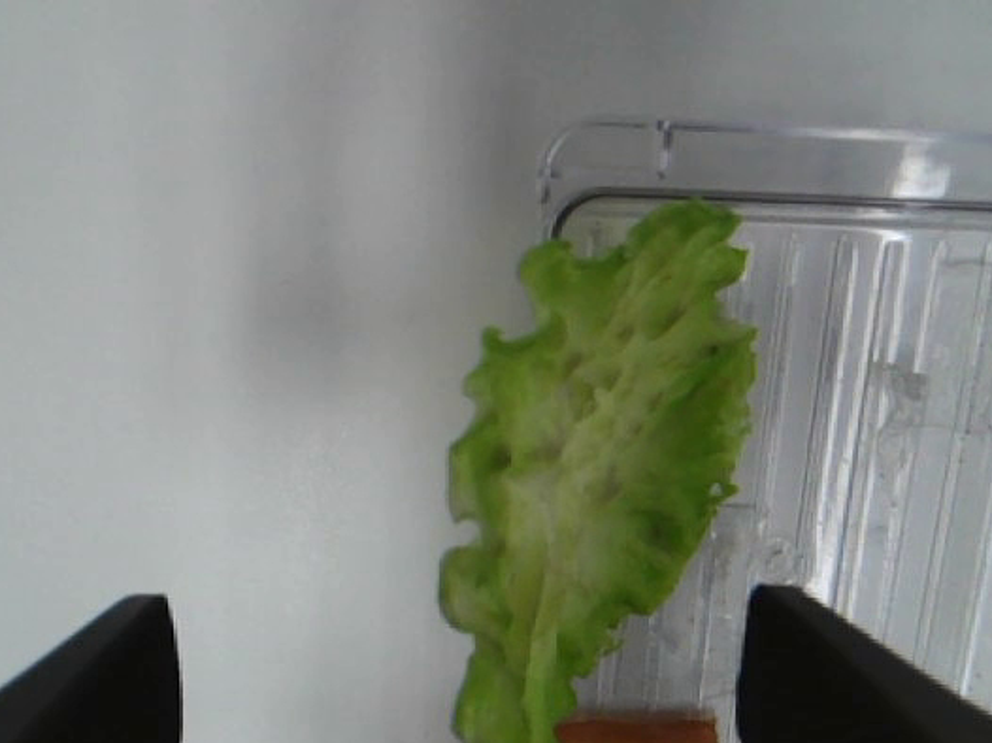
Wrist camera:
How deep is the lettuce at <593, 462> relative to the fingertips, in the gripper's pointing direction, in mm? 66
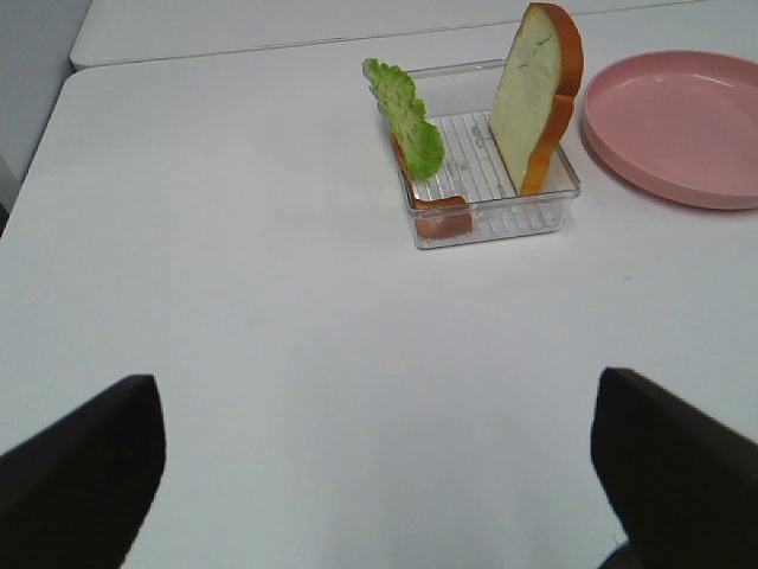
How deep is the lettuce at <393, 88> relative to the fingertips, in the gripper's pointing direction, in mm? 415
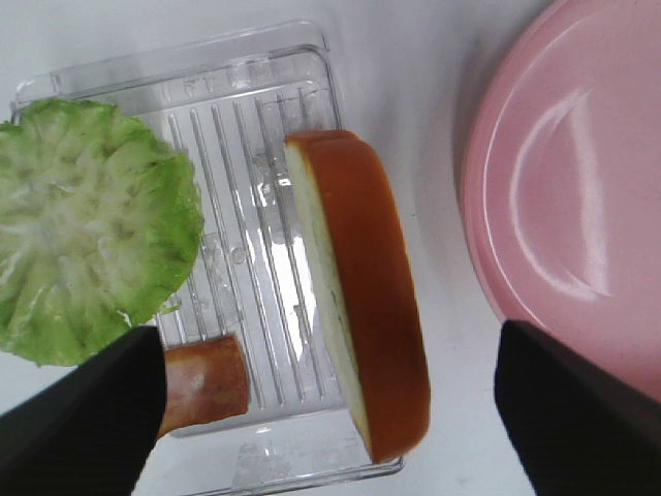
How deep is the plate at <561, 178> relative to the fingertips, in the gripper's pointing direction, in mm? 141
